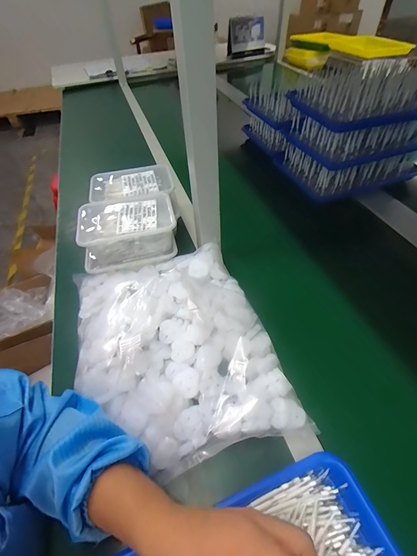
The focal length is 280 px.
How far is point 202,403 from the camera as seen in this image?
0.378 m

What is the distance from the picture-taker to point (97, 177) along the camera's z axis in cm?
59.6

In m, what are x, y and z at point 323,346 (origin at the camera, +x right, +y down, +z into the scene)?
(0.303, 0.183, 0.747)

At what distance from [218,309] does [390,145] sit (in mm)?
600

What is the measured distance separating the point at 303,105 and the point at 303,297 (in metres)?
0.492

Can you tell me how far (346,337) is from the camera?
733 millimetres

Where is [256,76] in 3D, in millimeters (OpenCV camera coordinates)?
(290, -1228, 1747)

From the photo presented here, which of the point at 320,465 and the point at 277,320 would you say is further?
the point at 277,320

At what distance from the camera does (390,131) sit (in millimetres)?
667

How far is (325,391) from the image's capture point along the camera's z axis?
2.399 ft

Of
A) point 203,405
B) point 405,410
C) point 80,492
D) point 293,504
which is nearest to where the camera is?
point 80,492

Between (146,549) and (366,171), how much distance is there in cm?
81.3

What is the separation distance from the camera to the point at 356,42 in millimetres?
1407

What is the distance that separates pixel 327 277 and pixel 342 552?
0.565 m

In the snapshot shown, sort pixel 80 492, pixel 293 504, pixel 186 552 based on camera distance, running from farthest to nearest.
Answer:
pixel 293 504 > pixel 80 492 > pixel 186 552

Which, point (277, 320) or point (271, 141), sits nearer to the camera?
point (277, 320)

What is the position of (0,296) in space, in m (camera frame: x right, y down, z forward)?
(-0.579, 0.053, 0.792)

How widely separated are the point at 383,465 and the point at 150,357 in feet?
1.954

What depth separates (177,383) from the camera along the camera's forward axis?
1.269 feet

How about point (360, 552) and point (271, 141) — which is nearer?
point (360, 552)

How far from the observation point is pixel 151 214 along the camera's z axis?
514mm

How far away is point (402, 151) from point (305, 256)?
1.136 feet

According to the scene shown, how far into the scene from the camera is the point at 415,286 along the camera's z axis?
67.3cm
